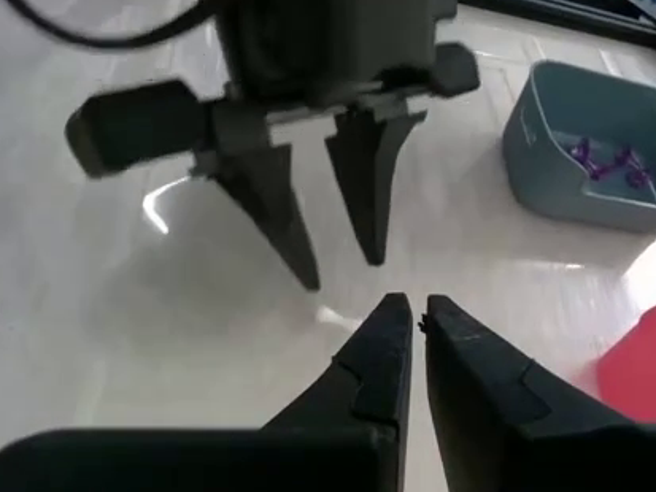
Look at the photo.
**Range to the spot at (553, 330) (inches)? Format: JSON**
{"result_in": 11.7}

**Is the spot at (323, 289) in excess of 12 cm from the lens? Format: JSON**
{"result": true}

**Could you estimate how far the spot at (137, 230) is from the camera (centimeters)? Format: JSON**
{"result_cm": 27.2}

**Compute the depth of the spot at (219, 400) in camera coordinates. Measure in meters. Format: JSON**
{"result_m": 0.236}

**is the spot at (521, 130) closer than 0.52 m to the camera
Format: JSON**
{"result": true}

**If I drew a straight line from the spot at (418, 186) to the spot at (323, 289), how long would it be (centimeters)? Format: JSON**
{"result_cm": 10.5}

